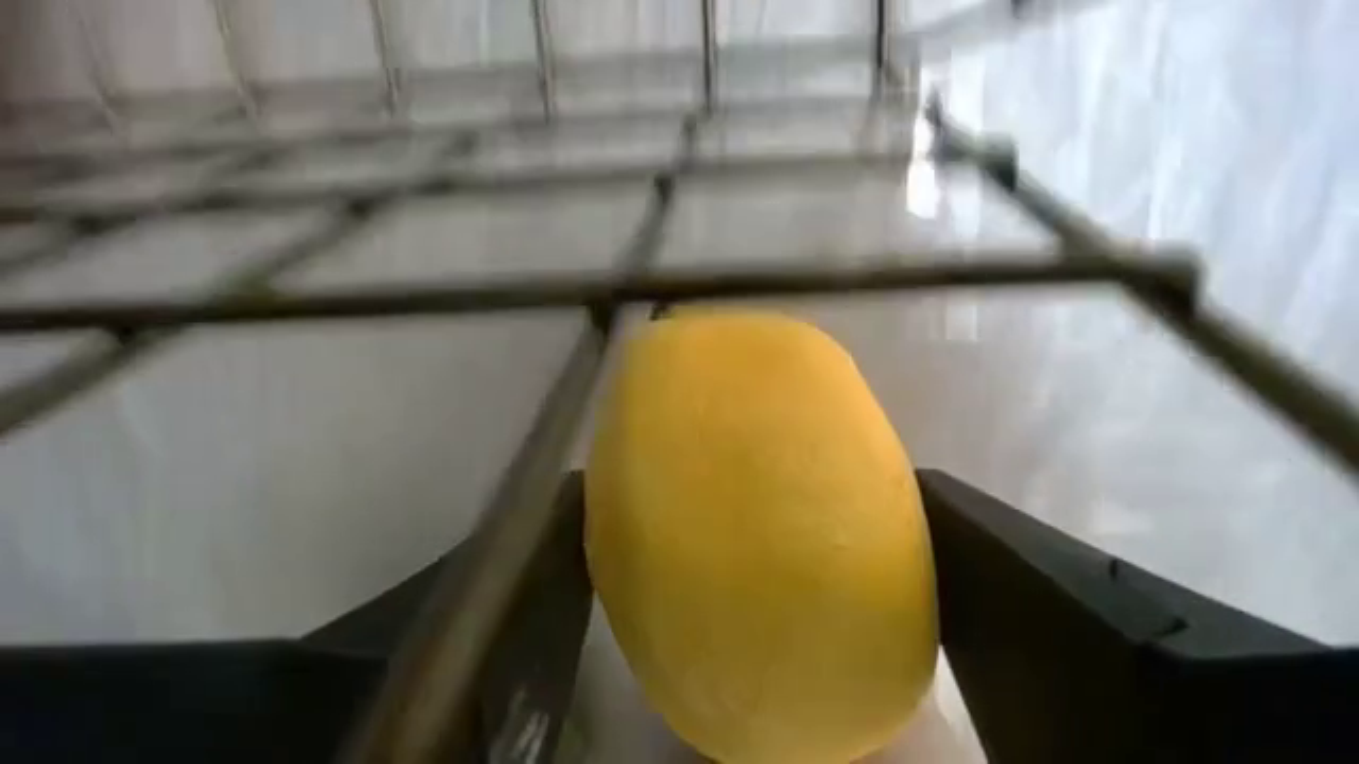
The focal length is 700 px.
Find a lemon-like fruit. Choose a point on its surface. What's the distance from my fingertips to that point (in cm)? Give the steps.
Where the fingertips would meet: pixel (756, 508), depth: about 10.9 cm
Lemon-like fruit: pixel (759, 529), depth: about 8.5 cm
Forward = object depth - fingertip depth = 8.5 - 10.9 = -2.4 cm
Right of the fingertips: about -0.2 cm
Down from the fingertips: about -0.1 cm
Straight-line distance = sqrt(forward^2 + right^2 + down^2) = sqrt((-2.4)^2 + (-0.2)^2 + (-0.1)^2) = 2.4 cm
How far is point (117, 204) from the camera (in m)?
0.135
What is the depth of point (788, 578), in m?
0.084
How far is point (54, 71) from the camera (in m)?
0.135
